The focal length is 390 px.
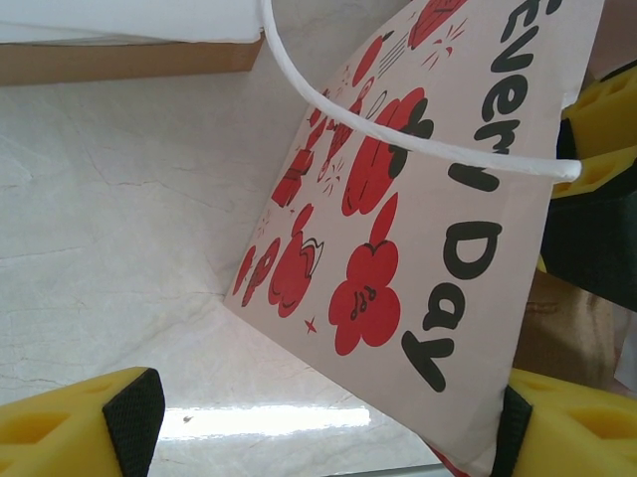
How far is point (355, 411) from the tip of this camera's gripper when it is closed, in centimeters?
28.5

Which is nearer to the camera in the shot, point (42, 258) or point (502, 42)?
point (502, 42)

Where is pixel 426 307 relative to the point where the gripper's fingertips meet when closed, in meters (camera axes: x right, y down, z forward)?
(0.027, -0.019, 0.001)

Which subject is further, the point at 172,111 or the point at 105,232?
the point at 172,111

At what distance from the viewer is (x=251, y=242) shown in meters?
0.310

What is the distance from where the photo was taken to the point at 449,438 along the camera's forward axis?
0.257 ft

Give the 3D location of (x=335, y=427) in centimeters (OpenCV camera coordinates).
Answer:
(2.0, 16.5, 34.1)

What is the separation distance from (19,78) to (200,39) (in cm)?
12.6

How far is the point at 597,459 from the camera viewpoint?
0.055m

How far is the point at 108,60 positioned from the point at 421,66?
0.217 meters

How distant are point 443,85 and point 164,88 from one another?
24.8 centimetres

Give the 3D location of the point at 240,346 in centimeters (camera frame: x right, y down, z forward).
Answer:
(-5.9, 8.6, 31.6)

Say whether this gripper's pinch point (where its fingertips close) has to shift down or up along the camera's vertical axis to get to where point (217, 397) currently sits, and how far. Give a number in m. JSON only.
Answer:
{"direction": "down", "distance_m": 0.089}

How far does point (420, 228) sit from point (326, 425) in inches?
11.18

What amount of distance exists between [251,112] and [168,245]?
0.429 ft

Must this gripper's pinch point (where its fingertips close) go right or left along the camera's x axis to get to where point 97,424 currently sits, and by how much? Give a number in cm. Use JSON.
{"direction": "left", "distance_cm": 3.8}

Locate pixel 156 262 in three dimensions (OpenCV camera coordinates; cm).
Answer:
(-11.9, 1.8, 29.8)

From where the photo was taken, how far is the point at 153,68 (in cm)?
28.7

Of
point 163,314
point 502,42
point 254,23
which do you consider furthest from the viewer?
point 163,314

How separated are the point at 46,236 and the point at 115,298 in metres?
0.064

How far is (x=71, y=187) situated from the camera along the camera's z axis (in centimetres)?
28.0

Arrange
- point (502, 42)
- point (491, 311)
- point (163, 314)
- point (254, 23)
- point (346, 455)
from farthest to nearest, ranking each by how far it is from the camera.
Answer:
1. point (346, 455)
2. point (163, 314)
3. point (254, 23)
4. point (502, 42)
5. point (491, 311)

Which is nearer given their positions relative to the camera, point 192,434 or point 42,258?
point 42,258

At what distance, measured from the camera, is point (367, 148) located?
16.4cm

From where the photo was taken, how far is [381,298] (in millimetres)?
112

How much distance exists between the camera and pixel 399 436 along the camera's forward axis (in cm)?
36.2

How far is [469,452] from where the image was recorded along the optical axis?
0.247ft
